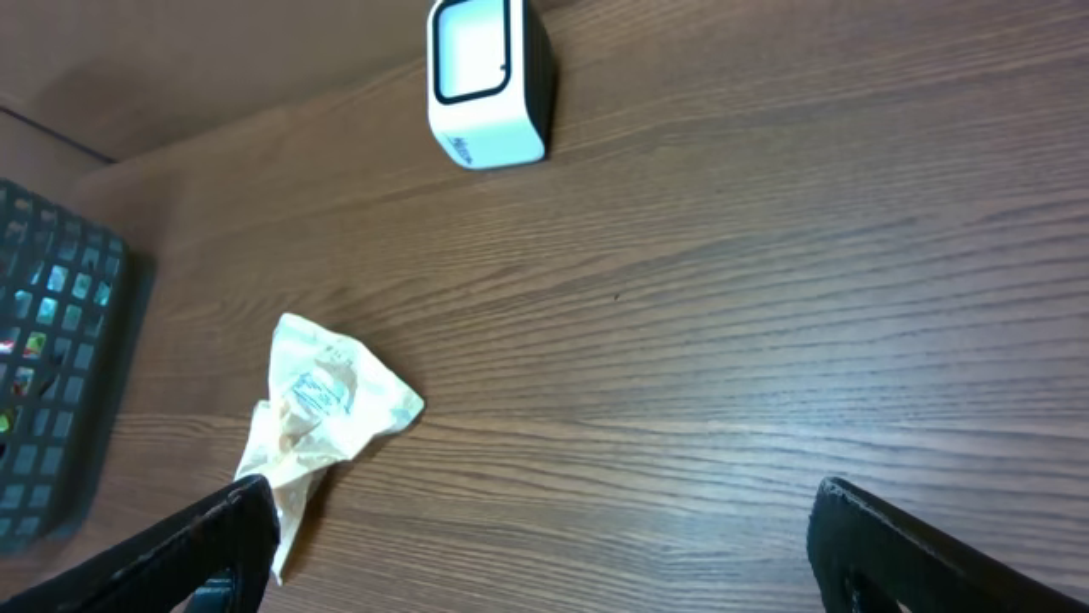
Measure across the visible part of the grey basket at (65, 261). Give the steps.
Physical size ~ 32.7 cm
Edge pixels: (66, 211), (66, 523)
Size in the image = 523 - 211 = 312 px
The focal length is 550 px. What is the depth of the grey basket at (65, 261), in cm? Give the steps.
Depth = focal length * physical size / size in the image = 550 * 32.7 / 312 = 57.6 cm
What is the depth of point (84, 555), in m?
0.57
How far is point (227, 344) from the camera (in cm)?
57.3
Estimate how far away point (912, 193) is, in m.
0.33
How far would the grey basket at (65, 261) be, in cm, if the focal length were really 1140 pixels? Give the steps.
Depth = focal length * physical size / size in the image = 1140 * 32.7 / 312 = 119.5 cm
